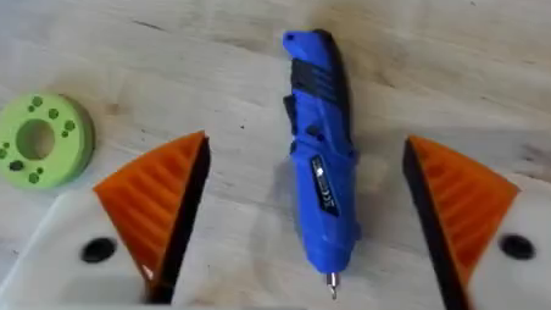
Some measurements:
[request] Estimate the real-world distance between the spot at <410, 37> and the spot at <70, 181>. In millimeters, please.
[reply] 339
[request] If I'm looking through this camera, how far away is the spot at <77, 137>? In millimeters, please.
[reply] 409
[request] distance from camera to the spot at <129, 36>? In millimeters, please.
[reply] 425
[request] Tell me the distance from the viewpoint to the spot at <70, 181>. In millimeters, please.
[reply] 426
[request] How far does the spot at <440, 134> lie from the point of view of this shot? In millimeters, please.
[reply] 387
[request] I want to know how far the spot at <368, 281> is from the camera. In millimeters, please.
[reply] 393
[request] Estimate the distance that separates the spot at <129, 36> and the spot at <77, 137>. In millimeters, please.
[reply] 105
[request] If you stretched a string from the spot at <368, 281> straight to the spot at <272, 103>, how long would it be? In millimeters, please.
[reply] 180
